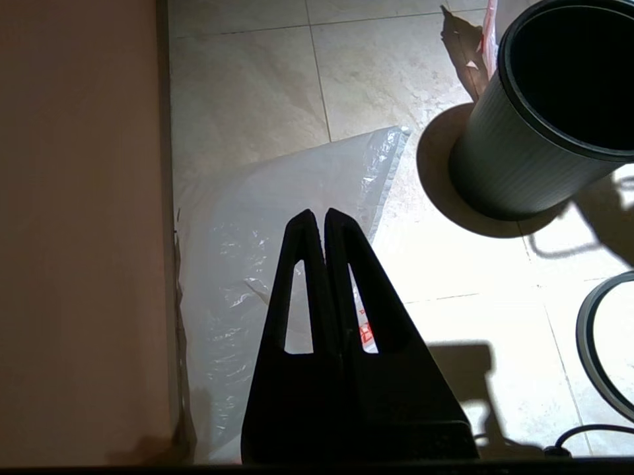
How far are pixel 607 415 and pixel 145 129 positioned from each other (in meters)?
0.829

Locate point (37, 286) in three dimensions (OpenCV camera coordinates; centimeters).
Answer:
(-18.1, 3.2, 26.4)

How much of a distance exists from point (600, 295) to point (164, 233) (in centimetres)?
71.7

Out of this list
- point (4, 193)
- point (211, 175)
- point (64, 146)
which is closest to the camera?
point (4, 193)

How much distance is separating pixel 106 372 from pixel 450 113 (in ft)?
2.590

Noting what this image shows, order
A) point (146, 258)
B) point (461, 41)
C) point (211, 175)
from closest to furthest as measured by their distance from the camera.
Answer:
point (146, 258)
point (211, 175)
point (461, 41)

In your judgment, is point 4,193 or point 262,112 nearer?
point 4,193

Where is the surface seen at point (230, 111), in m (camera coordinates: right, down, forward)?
(-0.175, -0.249, 0.852)

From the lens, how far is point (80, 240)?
0.340 metres

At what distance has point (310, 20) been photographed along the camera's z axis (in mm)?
968

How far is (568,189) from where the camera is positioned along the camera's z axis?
64.2 centimetres

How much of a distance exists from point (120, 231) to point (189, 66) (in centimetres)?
56.7

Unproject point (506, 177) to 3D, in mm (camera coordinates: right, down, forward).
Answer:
(279, -89, 672)

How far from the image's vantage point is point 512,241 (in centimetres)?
78.4

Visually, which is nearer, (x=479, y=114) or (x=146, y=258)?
(x=146, y=258)

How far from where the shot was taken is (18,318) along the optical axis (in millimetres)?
238

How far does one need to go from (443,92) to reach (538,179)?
36.4 centimetres

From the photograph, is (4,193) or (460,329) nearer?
(4,193)

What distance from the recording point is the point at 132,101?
57.1 cm

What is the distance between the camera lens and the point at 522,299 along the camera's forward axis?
749 mm

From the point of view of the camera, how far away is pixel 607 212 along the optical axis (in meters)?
0.814

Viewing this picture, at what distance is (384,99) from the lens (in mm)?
898

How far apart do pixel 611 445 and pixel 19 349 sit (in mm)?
799
